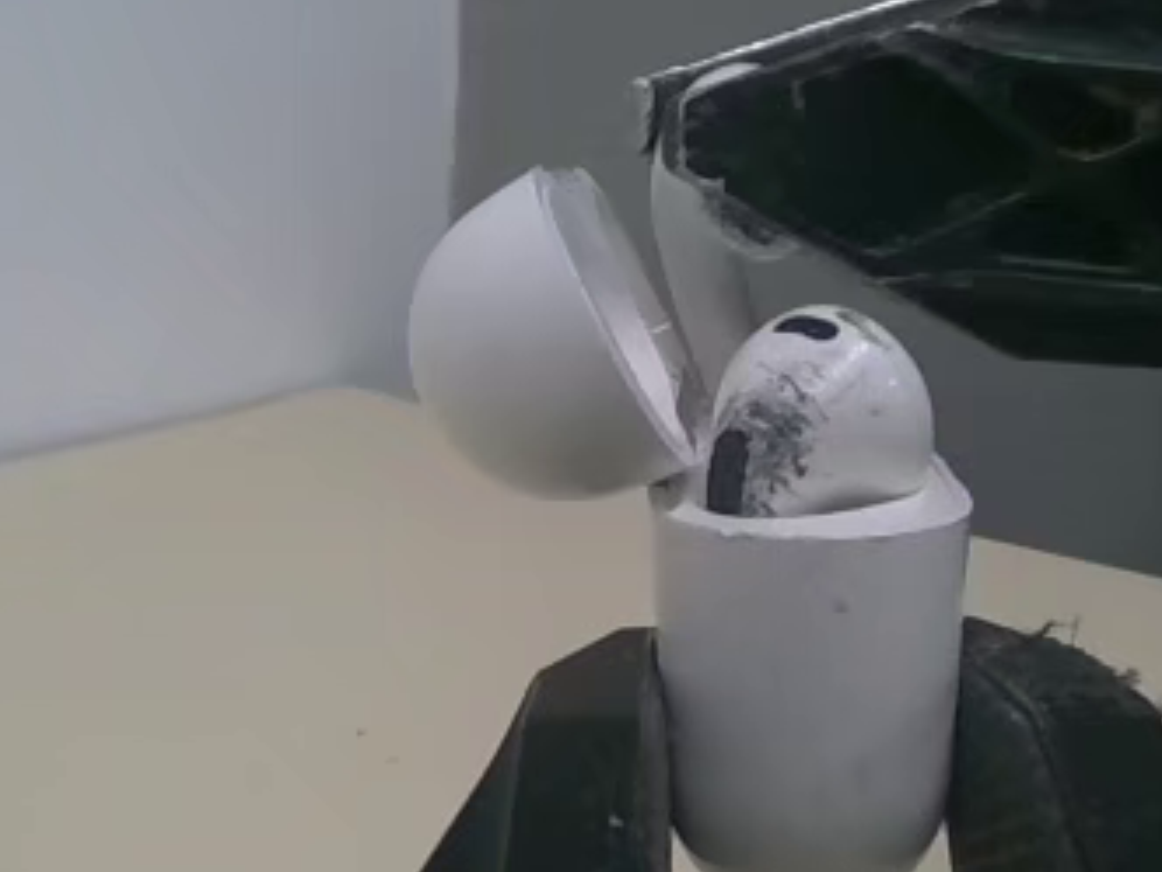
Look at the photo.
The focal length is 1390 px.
<question>Please check if the white earbud near (820,425)'s width goes beyond 0.9 inches.</question>
<answer>No.</answer>
<question>How far from the camera would you say the white earbud near (820,425) is? Tell me briefly.</question>
<answer>Roughly 3.2 inches from the viewpoint.</answer>
